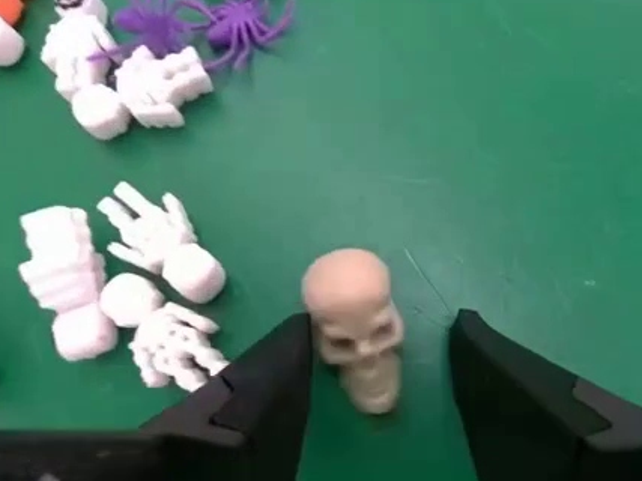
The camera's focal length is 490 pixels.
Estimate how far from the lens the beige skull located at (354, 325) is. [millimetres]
Roughly 95 mm.
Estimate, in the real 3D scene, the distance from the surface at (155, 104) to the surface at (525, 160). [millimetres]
The distance is about 91 mm.
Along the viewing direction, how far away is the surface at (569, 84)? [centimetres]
I'd estimate 11.8 cm.
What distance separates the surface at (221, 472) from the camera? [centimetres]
I'd estimate 5.3 cm.
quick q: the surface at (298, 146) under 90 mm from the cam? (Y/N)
N
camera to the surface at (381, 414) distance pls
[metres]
Looks like 0.101 m.
